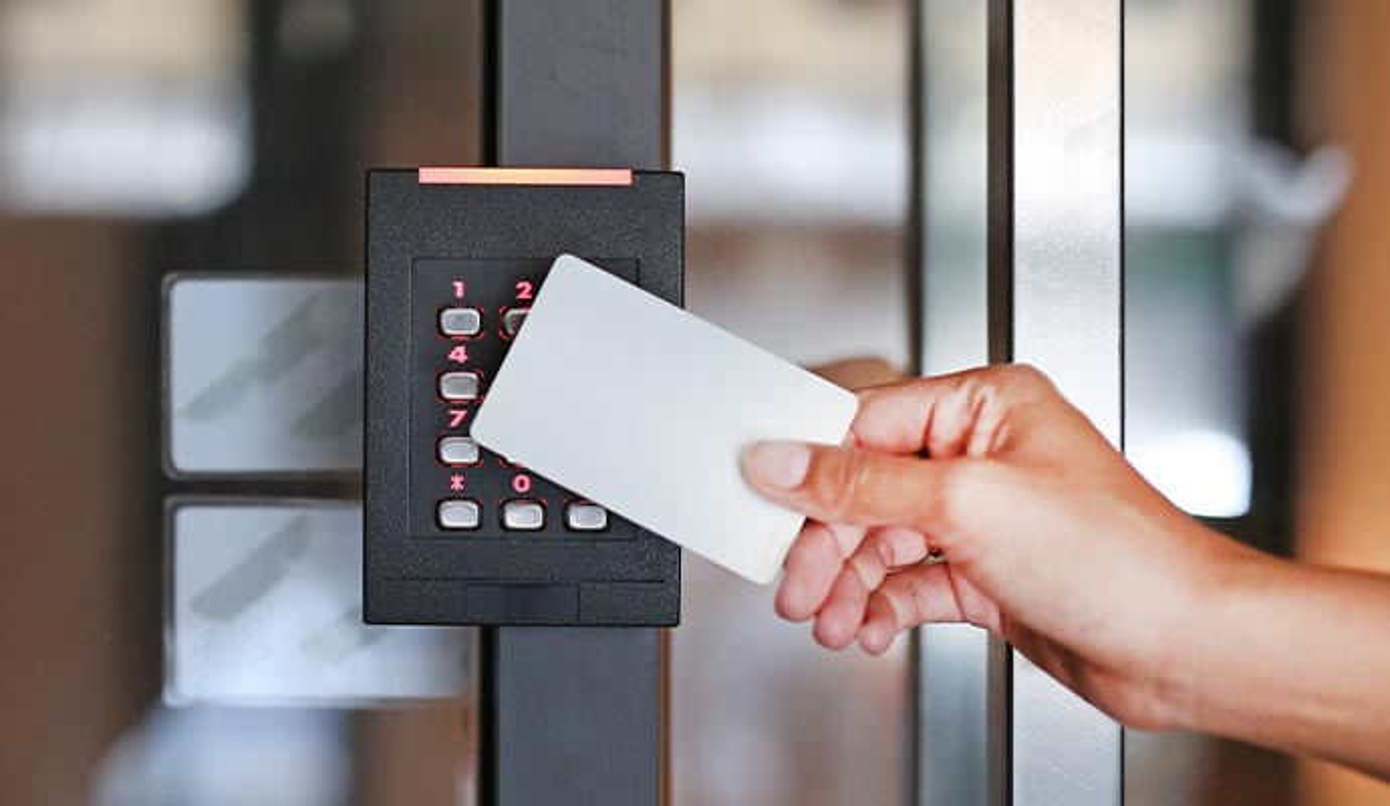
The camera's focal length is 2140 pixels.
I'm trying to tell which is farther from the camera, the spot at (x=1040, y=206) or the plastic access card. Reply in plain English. The spot at (x=1040, y=206).
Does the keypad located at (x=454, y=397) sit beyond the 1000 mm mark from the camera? No
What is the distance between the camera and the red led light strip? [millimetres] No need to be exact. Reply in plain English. Maybe 577 mm.
